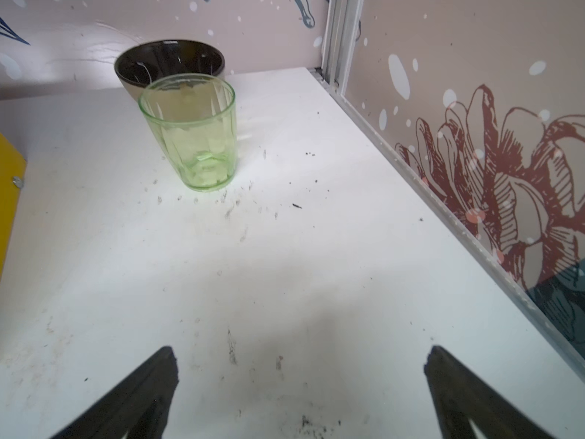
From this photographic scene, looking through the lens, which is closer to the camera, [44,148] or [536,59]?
[536,59]

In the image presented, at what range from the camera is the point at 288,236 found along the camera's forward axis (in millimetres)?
226

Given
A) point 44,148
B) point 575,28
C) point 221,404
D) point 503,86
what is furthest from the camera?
point 44,148

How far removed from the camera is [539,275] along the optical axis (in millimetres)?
240

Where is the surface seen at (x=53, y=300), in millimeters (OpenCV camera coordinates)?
(-167, 53, 180)

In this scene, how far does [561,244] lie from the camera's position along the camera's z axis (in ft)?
0.716

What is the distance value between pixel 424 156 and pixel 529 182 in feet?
0.410

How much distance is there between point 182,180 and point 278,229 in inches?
4.12

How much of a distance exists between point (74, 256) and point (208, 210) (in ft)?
0.344

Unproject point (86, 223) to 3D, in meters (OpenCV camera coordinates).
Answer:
(-0.176, 0.003, 0.220)

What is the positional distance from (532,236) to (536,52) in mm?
154

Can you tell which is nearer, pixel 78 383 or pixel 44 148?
pixel 78 383

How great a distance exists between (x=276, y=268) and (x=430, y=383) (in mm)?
134

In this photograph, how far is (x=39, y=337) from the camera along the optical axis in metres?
0.166

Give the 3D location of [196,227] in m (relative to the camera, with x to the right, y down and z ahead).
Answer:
(-0.085, 0.007, 0.224)

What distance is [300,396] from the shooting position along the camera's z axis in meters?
0.156

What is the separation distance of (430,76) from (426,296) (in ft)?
0.818

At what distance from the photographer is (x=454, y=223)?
305 mm

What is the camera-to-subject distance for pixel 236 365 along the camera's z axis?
16.4cm

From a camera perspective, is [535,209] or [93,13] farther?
[93,13]

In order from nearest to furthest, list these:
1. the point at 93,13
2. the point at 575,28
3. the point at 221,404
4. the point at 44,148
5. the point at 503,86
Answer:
the point at 221,404 < the point at 575,28 < the point at 503,86 < the point at 44,148 < the point at 93,13

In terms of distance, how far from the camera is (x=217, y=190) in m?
0.252

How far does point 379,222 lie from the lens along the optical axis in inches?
9.50
